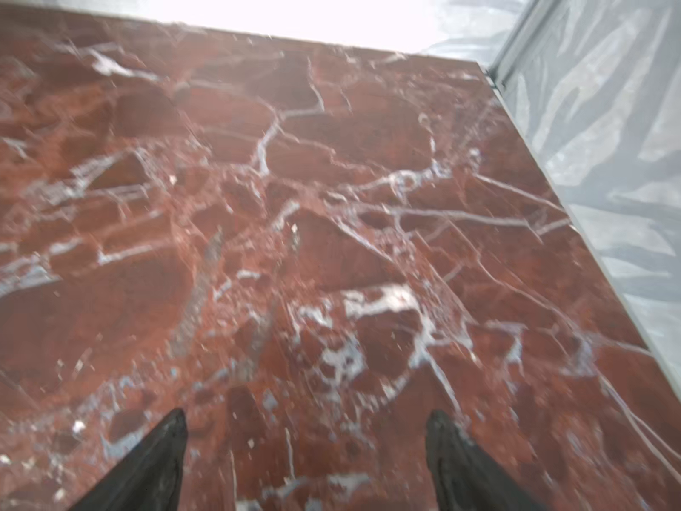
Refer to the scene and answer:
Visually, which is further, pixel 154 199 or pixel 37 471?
pixel 154 199

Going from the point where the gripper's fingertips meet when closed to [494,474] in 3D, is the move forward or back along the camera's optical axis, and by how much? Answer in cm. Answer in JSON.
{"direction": "back", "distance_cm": 2.2}

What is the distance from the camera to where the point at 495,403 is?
183 mm

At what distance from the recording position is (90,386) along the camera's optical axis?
133mm

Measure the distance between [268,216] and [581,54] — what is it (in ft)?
1.34

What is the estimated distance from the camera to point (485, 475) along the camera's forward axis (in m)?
0.07

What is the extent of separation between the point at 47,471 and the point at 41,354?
54mm

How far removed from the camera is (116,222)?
0.18 m

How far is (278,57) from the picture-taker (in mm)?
331

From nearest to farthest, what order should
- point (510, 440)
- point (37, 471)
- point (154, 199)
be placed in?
1. point (37, 471)
2. point (510, 440)
3. point (154, 199)

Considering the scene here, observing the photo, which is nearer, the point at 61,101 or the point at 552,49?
the point at 61,101

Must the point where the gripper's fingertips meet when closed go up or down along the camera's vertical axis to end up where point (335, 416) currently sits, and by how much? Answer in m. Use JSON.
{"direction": "down", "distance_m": 0.031}

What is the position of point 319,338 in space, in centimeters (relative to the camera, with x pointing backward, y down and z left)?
(-17.6, 4.8, 1.4)

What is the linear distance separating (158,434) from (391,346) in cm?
13.8

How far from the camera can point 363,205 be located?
9.49 inches

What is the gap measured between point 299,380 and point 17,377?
0.15 metres

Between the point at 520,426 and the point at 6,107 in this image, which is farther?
the point at 6,107

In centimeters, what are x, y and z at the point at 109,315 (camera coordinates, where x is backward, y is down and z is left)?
(-15.2, 3.3, 13.7)

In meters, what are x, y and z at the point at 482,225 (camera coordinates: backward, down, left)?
(-0.259, -0.023, -0.117)

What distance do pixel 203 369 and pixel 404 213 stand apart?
0.18 m

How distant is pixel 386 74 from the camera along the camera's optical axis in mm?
357

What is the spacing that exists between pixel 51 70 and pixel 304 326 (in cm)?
33.5

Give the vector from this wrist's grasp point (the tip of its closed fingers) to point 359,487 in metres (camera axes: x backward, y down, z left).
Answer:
(-0.050, 0.056, -0.021)

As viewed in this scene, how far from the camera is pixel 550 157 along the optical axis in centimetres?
39.7

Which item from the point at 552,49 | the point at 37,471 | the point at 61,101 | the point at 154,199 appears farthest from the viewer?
the point at 552,49

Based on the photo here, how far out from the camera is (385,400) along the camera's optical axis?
16.8cm

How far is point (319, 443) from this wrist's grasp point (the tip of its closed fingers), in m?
0.07
